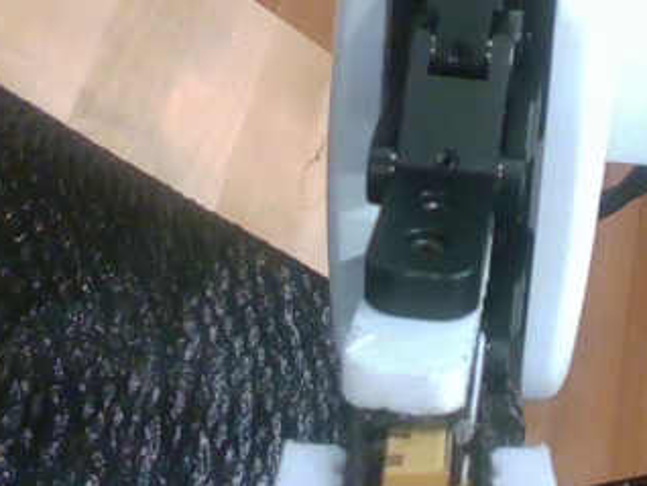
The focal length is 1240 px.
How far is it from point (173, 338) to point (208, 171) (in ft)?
0.597

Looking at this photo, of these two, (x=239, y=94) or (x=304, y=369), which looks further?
(x=239, y=94)

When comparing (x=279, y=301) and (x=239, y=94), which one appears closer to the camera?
(x=279, y=301)

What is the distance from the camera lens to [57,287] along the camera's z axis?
19.21 inches

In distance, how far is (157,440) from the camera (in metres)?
0.499

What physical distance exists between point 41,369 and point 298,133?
28.5 cm

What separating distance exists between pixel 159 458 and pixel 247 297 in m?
0.081

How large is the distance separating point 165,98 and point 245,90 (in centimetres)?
5.4

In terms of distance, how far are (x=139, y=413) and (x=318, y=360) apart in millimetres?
93

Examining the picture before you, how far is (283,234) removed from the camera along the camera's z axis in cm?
69.8

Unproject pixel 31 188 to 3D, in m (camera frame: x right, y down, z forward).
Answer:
(-0.112, -0.021, 0.491)

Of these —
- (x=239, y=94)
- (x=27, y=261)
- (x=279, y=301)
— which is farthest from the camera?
(x=239, y=94)

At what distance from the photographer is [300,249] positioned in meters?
0.702

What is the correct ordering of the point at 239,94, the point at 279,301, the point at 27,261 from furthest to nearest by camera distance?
the point at 239,94
the point at 279,301
the point at 27,261

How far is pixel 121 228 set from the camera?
51.0cm

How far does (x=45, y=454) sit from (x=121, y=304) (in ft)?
0.215

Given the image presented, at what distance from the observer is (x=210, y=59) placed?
701 millimetres

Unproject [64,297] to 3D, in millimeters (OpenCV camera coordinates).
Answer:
(-99, 21, 489)

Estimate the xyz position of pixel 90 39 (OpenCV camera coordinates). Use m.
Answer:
(-0.121, -0.107, 0.659)

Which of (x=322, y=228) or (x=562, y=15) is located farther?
(x=322, y=228)

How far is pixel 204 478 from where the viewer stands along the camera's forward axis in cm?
50.8

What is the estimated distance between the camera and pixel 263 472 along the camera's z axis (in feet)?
1.726

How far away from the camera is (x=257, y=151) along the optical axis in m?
0.703
